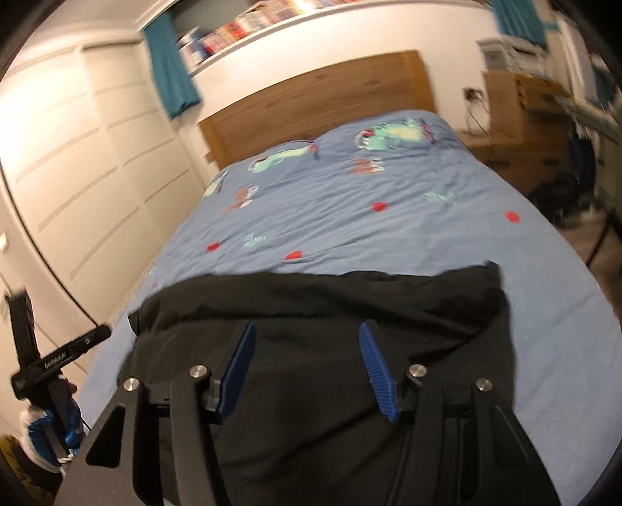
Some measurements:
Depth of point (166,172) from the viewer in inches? roughly 56.8 in
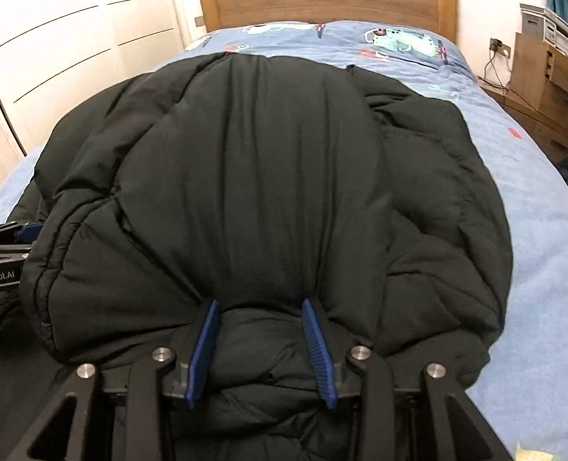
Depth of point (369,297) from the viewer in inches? roughly 3.9 in
